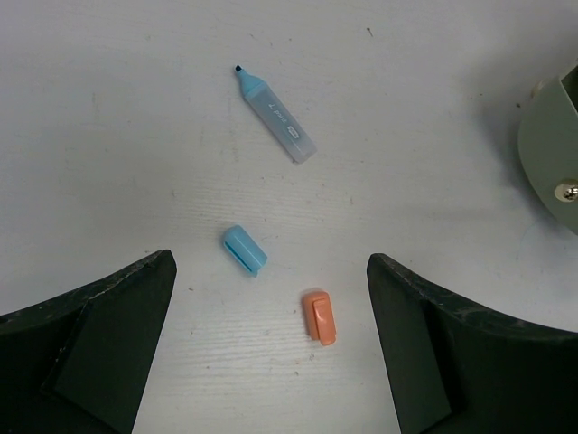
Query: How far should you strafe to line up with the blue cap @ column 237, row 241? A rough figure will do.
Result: left by 32 mm
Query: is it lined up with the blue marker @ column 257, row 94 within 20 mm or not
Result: no
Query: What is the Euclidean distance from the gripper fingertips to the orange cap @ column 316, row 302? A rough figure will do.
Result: 181 mm
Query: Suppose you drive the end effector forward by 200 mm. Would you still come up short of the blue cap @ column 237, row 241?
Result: no
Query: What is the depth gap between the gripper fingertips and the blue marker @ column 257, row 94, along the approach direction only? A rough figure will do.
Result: 204 mm
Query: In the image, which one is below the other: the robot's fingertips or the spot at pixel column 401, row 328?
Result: the spot at pixel column 401, row 328
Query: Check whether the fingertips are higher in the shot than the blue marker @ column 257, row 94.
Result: no
